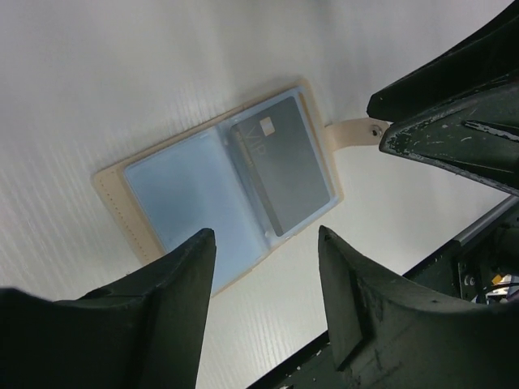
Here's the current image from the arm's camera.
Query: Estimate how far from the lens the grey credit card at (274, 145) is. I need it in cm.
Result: Approximately 22.0 cm
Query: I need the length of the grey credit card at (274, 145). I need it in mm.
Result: Approximately 86 mm
